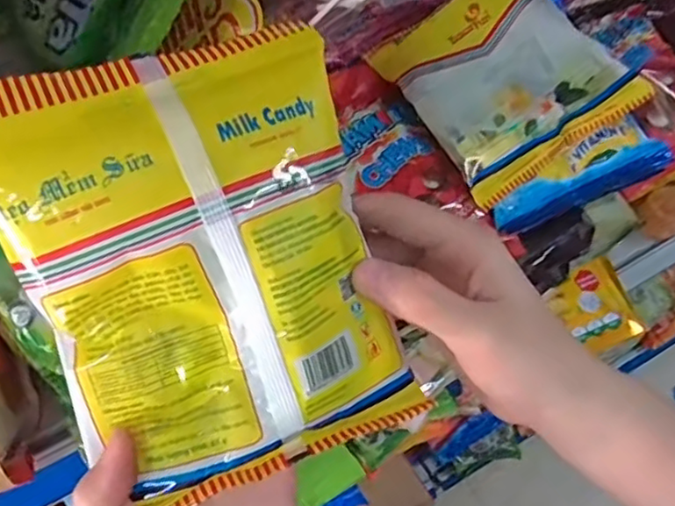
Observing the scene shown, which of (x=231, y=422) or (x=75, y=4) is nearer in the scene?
(x=231, y=422)

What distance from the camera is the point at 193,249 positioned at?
20.6 centimetres

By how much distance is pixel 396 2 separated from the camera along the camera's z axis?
1.447ft

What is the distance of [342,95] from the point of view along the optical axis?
1.520ft

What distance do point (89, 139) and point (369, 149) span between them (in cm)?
25.8

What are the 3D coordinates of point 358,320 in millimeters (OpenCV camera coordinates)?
(8, 26, 241)

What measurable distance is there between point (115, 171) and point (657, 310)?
1273mm

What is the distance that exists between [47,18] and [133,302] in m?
0.30

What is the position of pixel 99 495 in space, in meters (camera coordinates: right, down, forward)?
(-0.080, 0.082, 0.204)

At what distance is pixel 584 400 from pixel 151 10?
321mm

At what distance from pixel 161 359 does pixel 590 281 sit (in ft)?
2.37

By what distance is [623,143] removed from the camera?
44.7 centimetres

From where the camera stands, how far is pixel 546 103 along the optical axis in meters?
0.42

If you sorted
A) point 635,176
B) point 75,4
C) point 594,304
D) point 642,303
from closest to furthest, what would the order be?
1. point 75,4
2. point 635,176
3. point 594,304
4. point 642,303

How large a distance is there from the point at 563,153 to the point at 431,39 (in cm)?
12.0

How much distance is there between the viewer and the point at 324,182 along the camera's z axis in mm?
228

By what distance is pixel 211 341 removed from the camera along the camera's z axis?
222 mm

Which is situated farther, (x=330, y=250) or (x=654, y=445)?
(x=654, y=445)

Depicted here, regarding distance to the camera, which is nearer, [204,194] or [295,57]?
[204,194]

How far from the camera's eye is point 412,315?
236 mm

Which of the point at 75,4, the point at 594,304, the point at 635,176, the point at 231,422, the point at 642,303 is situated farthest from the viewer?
the point at 642,303

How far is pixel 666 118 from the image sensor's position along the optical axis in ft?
1.74

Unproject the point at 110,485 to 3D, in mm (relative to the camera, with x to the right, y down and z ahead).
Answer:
(-77, 79, 207)
